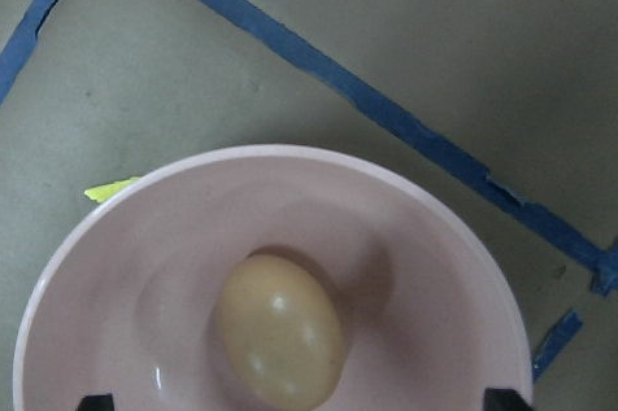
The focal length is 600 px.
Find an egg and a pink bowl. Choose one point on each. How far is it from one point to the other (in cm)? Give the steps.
Egg: pixel (277, 320), depth ~ 20.6 cm
Pink bowl: pixel (118, 314), depth ~ 22.0 cm
Gap in the image plane ~ 5.7 cm
Depth gap = 22.0 - 20.6 = 1.4 cm
Total distance = sqrt(gap in the image plane**2 + depth gap**2) = sqrt(5.7**2 + 1.4**2) = 5.9 cm
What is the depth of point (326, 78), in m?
0.226
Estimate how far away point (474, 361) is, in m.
0.192
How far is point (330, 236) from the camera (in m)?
0.222
